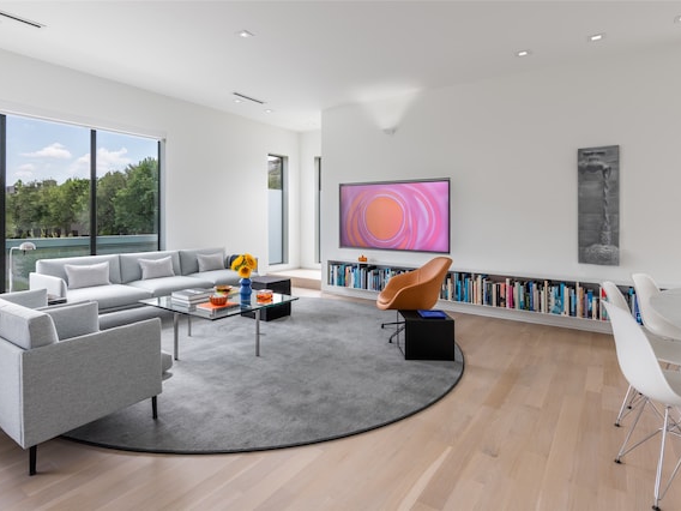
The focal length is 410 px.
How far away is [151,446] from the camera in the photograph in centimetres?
224

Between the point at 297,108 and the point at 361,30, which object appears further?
the point at 297,108

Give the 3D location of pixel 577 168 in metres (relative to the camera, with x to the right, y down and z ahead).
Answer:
(2.69, -0.99, 4.79)

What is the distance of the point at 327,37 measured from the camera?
410cm

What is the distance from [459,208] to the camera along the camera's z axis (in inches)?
222

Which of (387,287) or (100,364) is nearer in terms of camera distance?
(100,364)

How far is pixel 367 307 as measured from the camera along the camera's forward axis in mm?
5822

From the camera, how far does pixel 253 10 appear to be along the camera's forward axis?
355cm

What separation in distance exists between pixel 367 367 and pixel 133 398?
72.1 inches

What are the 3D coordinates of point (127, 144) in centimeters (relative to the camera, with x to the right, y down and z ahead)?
(-299, -156, 573)

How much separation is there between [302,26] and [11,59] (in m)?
3.32

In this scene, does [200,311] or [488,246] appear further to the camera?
[488,246]

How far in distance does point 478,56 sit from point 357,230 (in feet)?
9.58

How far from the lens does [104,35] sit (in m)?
4.03

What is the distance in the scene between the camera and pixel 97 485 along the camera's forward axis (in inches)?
76.2

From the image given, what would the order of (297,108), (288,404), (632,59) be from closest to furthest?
(288,404) → (632,59) → (297,108)

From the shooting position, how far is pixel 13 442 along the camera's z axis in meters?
2.30

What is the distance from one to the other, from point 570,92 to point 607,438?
3.89m

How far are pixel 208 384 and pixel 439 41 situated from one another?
3877mm

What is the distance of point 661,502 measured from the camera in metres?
1.89

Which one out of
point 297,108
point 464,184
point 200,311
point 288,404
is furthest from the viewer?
point 297,108

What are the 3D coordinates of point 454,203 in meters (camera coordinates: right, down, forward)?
(1.55, -0.71, 5.67)

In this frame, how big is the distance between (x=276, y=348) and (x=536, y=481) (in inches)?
97.8
